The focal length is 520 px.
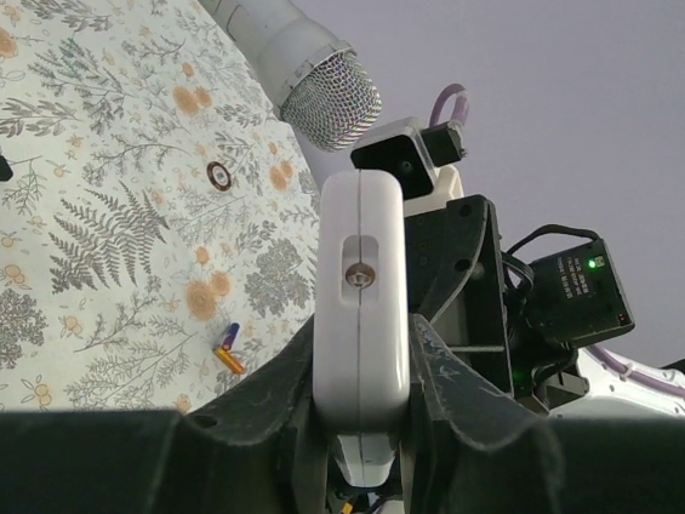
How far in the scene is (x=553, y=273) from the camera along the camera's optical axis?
31.1 cm

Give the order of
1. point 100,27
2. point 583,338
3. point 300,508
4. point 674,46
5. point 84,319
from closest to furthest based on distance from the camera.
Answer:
1. point 300,508
2. point 583,338
3. point 84,319
4. point 100,27
5. point 674,46

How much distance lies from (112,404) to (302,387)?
0.42 m

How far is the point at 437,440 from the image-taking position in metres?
0.07

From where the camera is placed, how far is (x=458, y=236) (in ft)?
0.82

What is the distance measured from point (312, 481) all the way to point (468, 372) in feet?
0.11

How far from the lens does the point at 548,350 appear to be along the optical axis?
33.2cm

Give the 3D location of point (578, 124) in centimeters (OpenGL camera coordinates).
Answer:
(34.8, 19.5, -74.3)

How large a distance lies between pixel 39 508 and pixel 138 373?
49.7 centimetres

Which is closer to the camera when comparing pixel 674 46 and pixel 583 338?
pixel 583 338

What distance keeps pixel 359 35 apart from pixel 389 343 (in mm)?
831

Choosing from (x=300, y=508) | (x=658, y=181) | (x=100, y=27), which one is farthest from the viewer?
(x=658, y=181)

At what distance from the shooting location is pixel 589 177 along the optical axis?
755 mm

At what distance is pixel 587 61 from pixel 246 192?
0.52m

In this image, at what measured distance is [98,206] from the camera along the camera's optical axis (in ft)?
1.68

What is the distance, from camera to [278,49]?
237 mm

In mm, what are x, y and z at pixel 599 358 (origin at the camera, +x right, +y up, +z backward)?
(214, -84, -418)

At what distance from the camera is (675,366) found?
0.48 m

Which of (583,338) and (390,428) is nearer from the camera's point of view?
(390,428)

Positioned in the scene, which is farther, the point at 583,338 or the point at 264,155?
the point at 264,155

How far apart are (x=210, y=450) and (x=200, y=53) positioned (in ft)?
2.55

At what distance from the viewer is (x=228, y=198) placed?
2.247 ft

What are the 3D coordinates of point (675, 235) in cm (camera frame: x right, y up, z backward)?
(49.0, 3.1, -72.9)
